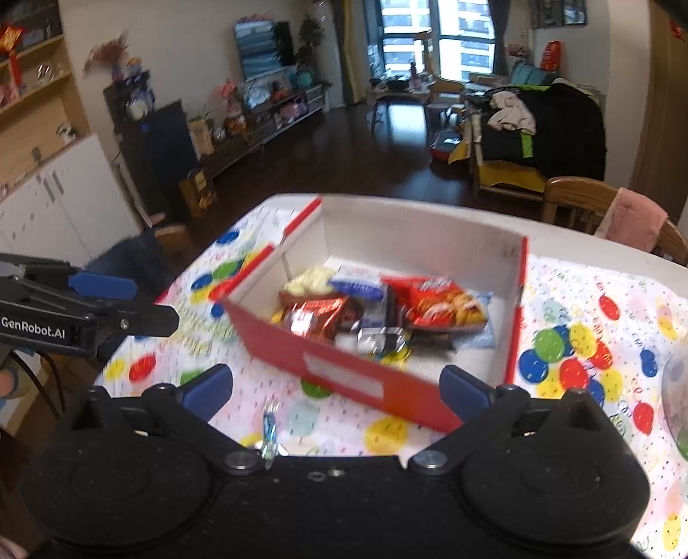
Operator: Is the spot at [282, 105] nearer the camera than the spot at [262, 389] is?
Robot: no
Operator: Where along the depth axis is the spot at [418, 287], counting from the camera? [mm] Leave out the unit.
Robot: 346
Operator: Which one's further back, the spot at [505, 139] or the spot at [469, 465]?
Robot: spot at [505, 139]
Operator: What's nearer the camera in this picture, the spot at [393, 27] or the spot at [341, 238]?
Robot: spot at [341, 238]
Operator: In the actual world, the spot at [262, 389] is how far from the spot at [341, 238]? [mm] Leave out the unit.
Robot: 241
